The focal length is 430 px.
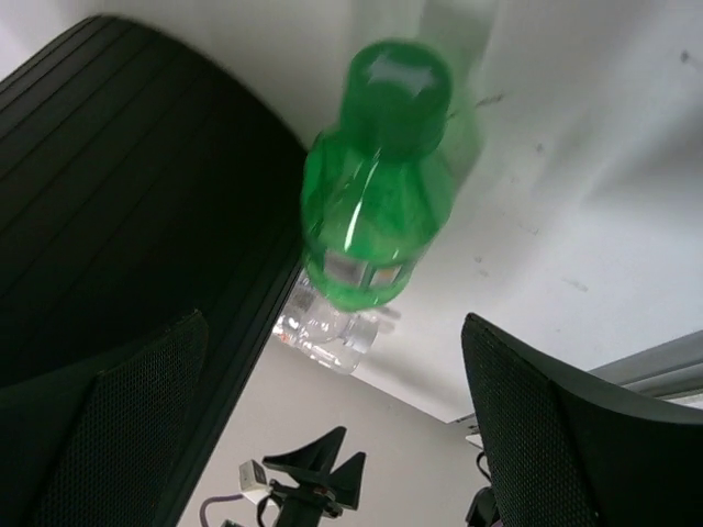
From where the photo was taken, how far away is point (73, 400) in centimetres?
7.8

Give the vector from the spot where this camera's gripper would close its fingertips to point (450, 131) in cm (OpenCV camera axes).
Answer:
(4.6, -7.2, 2.1)

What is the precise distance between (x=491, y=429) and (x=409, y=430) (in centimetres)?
95.9

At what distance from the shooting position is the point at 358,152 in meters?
0.137

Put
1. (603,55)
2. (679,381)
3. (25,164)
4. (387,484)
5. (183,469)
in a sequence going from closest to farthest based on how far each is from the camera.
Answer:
(603,55)
(25,164)
(183,469)
(679,381)
(387,484)

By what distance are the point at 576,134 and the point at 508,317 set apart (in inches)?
7.03

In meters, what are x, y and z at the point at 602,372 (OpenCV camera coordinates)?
(0.176, 0.072, 0.299)

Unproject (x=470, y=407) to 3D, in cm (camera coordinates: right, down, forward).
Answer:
(18.5, 21.5, 66.8)

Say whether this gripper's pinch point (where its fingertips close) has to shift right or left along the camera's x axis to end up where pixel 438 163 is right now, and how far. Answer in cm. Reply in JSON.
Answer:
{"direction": "right", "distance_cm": 3.6}

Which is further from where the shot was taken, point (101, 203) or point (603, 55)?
point (101, 203)

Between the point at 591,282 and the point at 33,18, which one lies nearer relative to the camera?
the point at 591,282

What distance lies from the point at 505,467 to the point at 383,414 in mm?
968

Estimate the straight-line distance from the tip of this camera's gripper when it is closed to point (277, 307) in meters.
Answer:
0.097

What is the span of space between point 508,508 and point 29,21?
343 mm

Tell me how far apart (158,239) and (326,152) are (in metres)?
0.082

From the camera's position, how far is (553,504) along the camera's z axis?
8.1 centimetres

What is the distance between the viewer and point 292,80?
0.189m

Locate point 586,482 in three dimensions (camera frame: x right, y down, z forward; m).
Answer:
(0.038, 0.035, 0.070)

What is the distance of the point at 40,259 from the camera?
158mm

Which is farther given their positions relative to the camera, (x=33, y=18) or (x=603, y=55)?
(x=33, y=18)

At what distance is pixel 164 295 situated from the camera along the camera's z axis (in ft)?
0.592

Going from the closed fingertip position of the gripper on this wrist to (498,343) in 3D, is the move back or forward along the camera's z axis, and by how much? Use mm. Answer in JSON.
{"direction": "back", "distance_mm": 36}

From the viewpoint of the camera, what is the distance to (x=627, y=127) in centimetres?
13.2

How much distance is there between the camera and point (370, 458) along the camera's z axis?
991mm

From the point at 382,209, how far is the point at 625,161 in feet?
0.273

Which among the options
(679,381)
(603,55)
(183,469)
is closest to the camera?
(603,55)

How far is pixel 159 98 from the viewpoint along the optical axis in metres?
0.191
